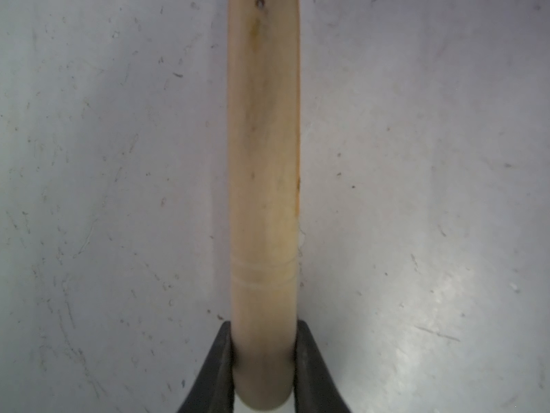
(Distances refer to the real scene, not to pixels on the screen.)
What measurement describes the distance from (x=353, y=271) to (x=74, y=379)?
0.502 feet

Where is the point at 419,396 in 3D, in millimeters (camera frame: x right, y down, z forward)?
(55, 68, 92)

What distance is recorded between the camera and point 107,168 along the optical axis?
0.11 metres

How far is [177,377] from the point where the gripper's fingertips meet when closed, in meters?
0.05

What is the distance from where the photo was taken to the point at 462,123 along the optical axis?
8.7 cm

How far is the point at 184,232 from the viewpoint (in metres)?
0.11

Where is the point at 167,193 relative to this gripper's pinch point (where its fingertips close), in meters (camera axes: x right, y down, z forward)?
(-0.048, -0.055, 0.012)

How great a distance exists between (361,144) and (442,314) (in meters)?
0.07

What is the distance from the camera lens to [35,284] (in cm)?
12.3

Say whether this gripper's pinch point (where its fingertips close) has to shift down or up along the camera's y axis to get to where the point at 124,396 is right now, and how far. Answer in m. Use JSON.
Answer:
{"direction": "down", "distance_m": 0.040}

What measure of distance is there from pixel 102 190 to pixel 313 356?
119mm

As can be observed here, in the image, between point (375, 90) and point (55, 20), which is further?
point (55, 20)

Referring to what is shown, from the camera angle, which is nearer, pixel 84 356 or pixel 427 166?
pixel 427 166

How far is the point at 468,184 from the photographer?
87 mm

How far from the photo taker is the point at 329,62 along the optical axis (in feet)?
0.31

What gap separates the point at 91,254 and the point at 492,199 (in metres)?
0.18

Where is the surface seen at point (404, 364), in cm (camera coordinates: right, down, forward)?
(5.0, 5.7, 9.3)

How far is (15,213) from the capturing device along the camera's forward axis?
12.4cm

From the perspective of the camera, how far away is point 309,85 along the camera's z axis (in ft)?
0.31

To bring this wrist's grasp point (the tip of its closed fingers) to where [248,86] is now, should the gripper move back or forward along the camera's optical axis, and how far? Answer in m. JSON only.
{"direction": "back", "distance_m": 0.028}

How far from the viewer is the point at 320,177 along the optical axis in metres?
0.10

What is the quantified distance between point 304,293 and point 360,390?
0.136ft

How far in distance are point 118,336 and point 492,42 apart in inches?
7.76

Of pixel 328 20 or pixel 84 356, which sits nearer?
pixel 328 20

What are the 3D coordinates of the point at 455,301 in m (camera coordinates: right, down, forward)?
(0.067, 0.033, 0.089)
